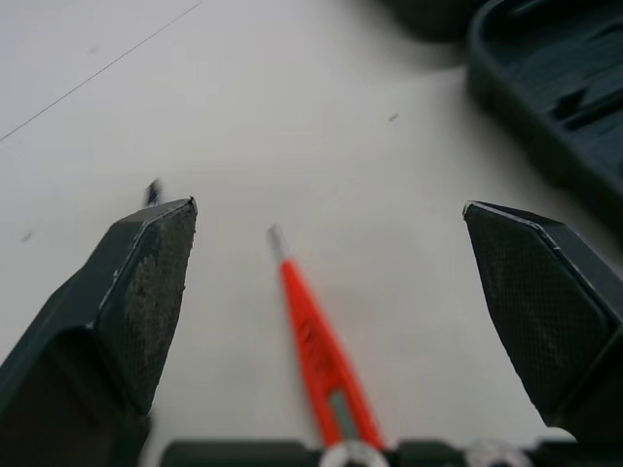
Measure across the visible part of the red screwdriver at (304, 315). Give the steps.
Actual size ≈ 9.1 cm
Endpoints: (271, 229), (352, 438)
Size in the image = √((352 − 271)² + (438 − 229)²) = 224 px
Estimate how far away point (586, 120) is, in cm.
15.4
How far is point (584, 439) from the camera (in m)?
0.061
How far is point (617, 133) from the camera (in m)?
0.147
